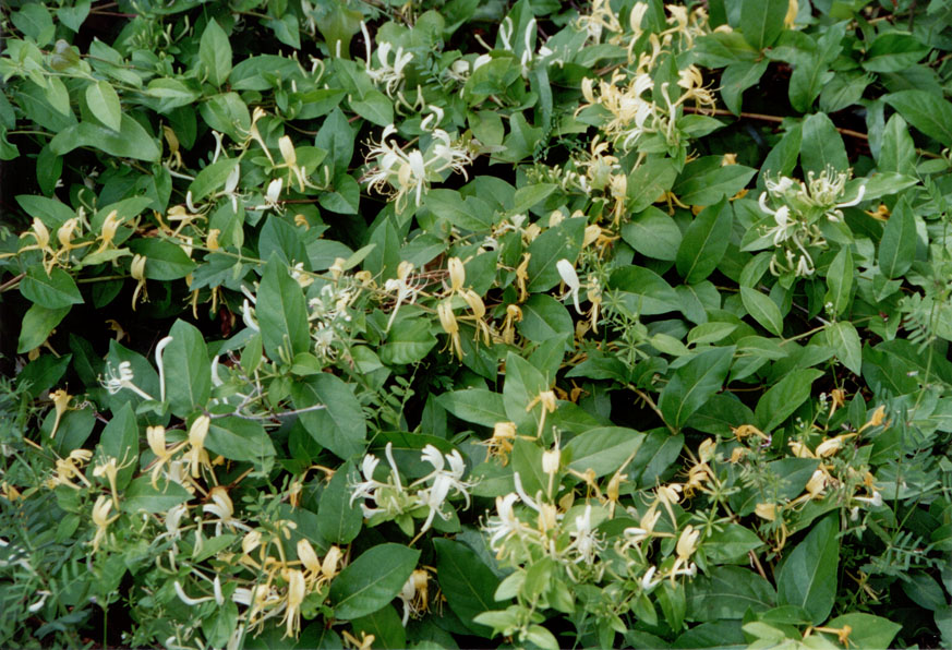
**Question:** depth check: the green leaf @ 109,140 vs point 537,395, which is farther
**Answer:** the green leaf @ 109,140

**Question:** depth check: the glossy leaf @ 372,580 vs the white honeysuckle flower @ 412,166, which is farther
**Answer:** the white honeysuckle flower

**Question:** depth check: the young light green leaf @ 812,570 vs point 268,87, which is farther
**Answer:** point 268,87

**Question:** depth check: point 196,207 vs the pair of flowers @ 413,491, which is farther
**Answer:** point 196,207

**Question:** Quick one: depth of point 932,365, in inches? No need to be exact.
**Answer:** 27 inches

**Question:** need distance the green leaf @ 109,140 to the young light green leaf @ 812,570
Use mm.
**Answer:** 462 millimetres

